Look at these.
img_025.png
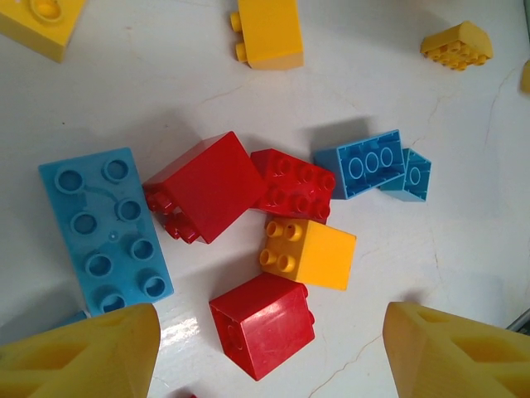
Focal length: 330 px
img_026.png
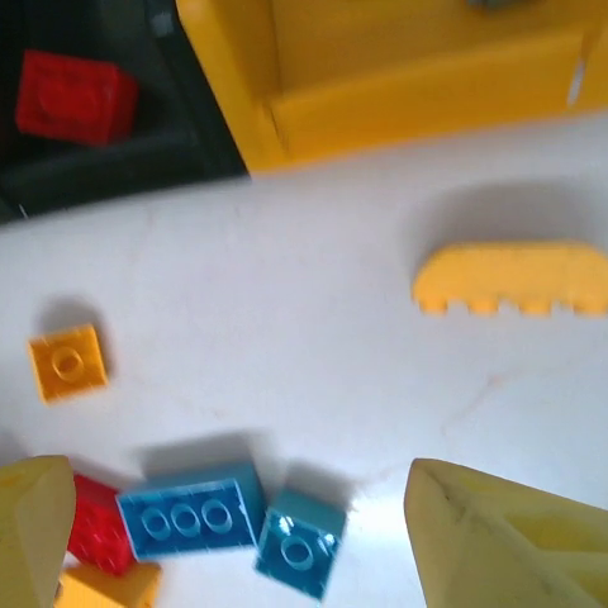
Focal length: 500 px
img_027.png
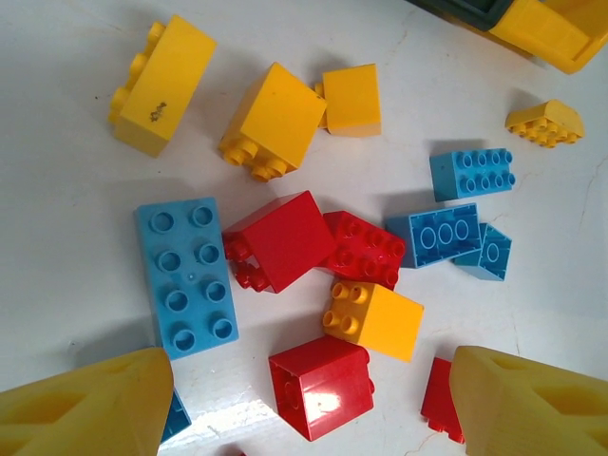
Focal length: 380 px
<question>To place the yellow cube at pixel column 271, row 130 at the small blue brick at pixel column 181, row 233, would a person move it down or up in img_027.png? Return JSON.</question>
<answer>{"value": "down"}</answer>
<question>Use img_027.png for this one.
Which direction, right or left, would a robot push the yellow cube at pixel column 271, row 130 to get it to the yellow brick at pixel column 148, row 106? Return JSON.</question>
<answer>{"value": "left"}</answer>
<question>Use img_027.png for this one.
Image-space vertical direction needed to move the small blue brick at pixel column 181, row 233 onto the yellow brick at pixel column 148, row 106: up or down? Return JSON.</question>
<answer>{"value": "up"}</answer>
